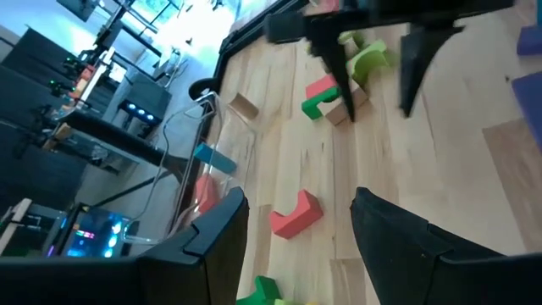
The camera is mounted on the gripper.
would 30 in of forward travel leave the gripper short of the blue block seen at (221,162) no
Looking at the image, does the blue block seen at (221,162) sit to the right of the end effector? no
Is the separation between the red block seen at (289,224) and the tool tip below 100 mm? no
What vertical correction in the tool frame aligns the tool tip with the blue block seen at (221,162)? down 4.9 in
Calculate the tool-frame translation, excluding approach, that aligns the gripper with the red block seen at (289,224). right 0.3 in and down 5.5 in
